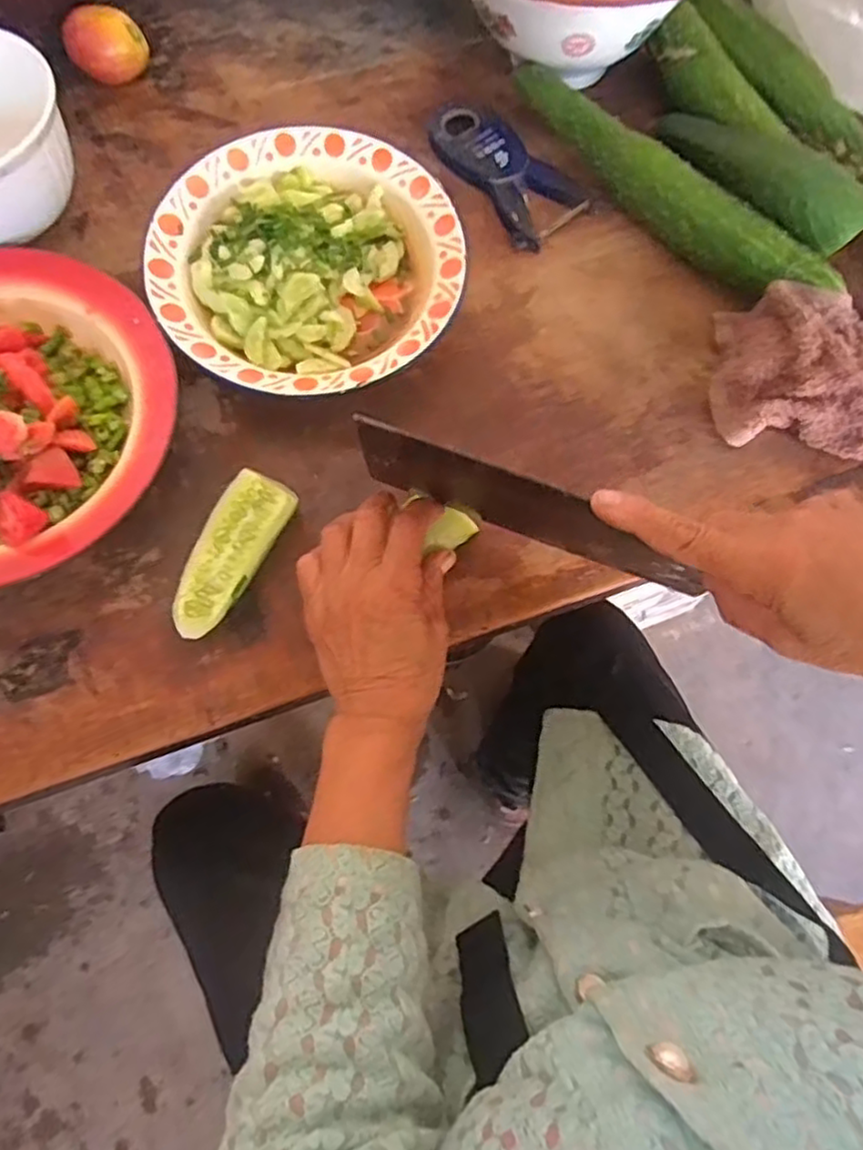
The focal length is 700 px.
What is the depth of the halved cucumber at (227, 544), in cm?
43.9
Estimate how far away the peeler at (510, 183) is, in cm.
54.1
